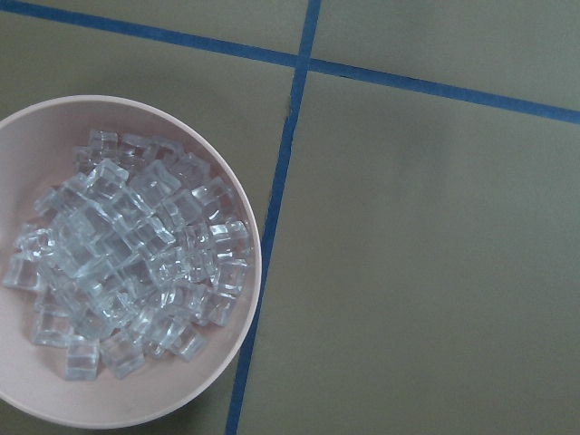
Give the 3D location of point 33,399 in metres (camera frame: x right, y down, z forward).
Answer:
(-0.162, 0.115, 0.262)

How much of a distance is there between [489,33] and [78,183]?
0.337 m

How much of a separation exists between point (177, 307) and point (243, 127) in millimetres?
150

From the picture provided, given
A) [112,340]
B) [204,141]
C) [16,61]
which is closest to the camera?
[204,141]

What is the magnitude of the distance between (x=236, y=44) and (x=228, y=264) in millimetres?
178

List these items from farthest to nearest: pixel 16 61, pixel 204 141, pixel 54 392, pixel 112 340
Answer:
pixel 16 61, pixel 112 340, pixel 54 392, pixel 204 141

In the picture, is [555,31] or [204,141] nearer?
[204,141]

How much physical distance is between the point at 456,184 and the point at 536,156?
0.230ft

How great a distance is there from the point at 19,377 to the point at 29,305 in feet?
0.173

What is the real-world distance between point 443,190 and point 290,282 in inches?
5.78

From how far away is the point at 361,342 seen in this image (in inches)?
13.74

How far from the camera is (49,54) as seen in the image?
13.33 inches

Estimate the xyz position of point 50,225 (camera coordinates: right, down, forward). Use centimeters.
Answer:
(-17.0, 0.6, 29.6)

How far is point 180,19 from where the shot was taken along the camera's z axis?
0.338 metres

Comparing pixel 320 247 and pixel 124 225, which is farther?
pixel 320 247

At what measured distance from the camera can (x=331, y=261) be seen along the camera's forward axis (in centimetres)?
34.6

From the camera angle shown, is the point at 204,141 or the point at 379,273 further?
the point at 379,273

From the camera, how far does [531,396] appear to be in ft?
1.154

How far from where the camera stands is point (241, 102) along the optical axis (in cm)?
34.1

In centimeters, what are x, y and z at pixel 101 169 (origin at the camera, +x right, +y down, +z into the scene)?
(-13.2, -3.2, 29.2)

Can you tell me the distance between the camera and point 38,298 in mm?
301

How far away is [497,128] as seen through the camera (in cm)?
34.3

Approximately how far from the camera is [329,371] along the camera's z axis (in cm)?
35.0
